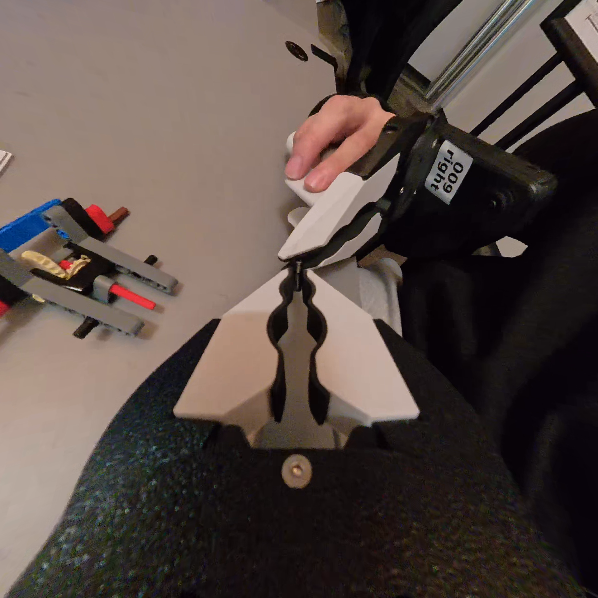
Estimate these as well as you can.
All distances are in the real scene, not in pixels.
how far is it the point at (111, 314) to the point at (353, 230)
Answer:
154 mm
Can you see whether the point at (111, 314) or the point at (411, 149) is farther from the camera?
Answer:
The point at (411, 149)
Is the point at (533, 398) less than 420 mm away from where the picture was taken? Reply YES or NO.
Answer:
YES
